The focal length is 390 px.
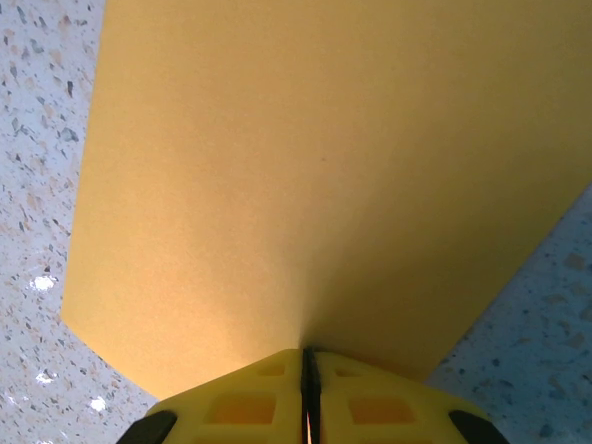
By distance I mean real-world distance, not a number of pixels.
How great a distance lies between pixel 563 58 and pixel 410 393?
58 mm

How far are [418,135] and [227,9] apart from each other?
1.66 inches

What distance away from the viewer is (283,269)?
8.5 centimetres

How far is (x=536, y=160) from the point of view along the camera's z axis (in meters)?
0.06

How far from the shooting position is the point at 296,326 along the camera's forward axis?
0.09 m

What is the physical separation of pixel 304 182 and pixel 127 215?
0.167ft

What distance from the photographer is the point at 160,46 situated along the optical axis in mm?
81

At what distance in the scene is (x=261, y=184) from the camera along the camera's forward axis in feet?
0.27

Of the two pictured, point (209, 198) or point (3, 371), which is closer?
point (209, 198)

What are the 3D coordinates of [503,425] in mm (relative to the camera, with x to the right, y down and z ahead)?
(42, 41, 77)

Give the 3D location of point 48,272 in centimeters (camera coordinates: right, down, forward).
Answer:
(-7.9, 1.6, 12.5)

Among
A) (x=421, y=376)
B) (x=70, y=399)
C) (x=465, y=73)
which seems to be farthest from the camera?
(x=70, y=399)

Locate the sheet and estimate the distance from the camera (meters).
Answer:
(335, 162), 0.073 meters

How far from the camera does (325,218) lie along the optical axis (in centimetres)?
7.7

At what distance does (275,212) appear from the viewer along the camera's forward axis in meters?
0.08

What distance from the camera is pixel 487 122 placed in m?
0.06

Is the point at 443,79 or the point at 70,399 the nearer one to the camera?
the point at 443,79

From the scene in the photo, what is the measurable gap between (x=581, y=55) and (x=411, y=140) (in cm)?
2.6
